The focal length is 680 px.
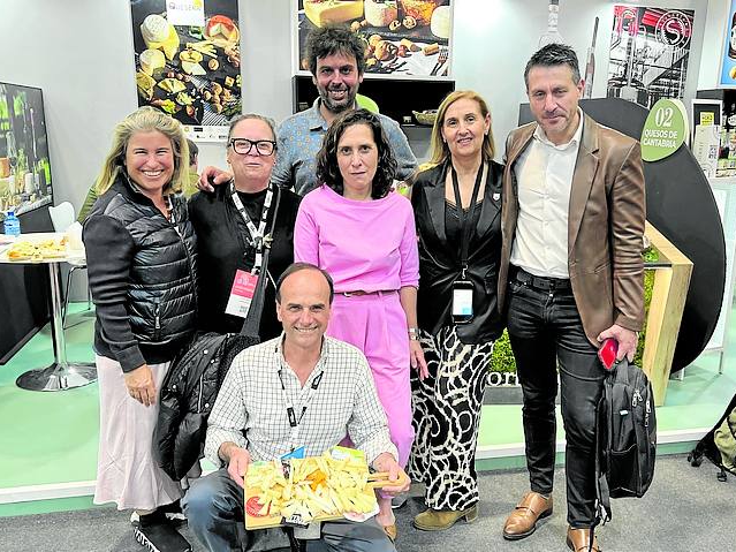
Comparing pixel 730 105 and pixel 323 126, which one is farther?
pixel 730 105

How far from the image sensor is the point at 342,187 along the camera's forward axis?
7.28 feet

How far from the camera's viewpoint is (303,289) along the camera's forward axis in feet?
6.29

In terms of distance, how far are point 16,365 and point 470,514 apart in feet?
9.85

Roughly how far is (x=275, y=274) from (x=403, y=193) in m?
0.86

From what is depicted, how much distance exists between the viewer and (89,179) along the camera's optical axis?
5.33 metres

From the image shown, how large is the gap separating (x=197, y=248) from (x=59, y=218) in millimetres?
2914

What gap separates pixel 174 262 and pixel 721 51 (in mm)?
5466

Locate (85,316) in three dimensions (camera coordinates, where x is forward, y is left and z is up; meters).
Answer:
(5.20, 2.12, -0.30)

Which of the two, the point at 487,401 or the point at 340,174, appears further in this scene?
the point at 487,401

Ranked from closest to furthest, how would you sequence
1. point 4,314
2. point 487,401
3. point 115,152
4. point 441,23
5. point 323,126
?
point 115,152
point 323,126
point 487,401
point 4,314
point 441,23

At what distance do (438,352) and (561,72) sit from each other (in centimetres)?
101

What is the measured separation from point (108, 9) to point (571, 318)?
4.38 metres

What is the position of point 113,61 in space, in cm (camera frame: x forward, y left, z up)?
(514, 189, 159)

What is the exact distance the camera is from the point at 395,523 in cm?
266

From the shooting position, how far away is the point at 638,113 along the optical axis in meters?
3.75

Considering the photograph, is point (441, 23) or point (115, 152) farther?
point (441, 23)

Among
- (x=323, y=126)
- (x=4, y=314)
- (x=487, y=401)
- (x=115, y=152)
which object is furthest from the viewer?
(x=4, y=314)

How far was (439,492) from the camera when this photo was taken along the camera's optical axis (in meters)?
2.55

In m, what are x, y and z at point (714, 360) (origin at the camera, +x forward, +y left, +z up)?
(4.28, -2.22, -0.54)

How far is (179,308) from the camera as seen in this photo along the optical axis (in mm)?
2178

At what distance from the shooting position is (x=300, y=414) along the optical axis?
203 centimetres

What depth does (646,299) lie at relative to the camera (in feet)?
11.5
